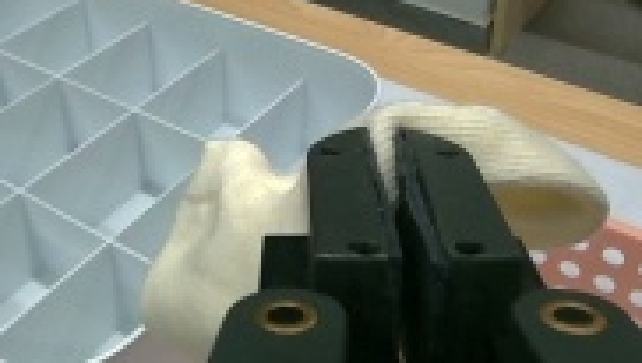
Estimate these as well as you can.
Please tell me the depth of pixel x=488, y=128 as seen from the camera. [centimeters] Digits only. 12.8
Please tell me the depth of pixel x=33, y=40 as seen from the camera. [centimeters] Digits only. 49.1
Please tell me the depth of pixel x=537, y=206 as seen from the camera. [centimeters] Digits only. 13.1
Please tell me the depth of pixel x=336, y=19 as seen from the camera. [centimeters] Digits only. 64.1
